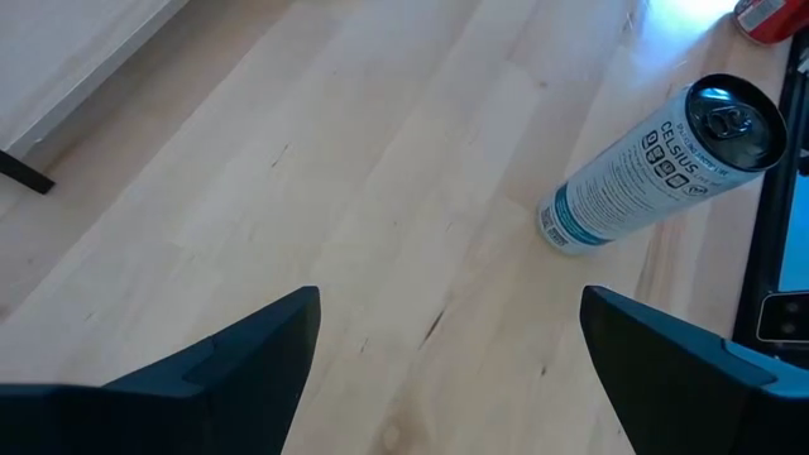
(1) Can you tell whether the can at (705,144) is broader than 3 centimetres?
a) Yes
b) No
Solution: a)
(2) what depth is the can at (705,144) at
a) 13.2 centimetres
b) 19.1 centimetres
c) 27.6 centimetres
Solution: b)
